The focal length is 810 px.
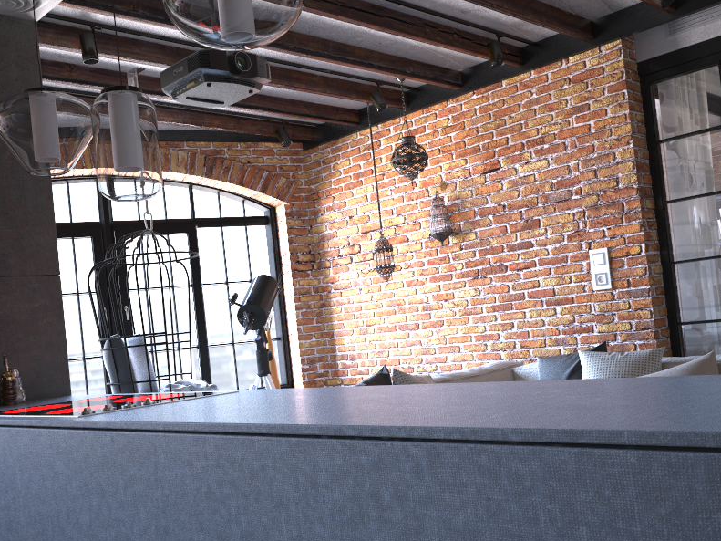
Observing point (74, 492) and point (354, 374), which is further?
point (354, 374)

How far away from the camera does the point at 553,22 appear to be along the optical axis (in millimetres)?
4740

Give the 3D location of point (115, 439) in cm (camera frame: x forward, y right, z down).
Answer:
(180, -55, 38)

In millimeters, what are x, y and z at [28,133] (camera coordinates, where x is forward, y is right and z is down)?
(2778, -1139, -469)

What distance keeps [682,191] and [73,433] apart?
4.10 meters

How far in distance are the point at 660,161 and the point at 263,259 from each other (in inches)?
1577

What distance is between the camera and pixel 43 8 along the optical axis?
3304mm

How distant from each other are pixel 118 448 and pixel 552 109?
13.9 ft

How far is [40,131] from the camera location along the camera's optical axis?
9.13 ft

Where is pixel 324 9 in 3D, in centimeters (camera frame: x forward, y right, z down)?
(415, -19, -132)

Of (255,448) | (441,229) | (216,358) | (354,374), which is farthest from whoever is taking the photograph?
(216,358)

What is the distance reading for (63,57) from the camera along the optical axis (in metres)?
4.70

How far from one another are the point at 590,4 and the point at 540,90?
2.35ft

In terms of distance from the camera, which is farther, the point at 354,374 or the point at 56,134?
the point at 354,374

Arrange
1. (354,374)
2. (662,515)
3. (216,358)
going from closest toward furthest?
(662,515), (354,374), (216,358)

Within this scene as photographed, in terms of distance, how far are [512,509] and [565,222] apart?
4.42 m

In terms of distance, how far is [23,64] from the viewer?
3351 mm

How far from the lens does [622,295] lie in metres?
5.02

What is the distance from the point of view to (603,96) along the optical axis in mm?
5087

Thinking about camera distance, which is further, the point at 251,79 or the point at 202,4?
the point at 251,79

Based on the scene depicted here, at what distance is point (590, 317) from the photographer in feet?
17.0

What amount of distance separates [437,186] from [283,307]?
6.10 feet

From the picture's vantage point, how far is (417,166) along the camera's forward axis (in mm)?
5868
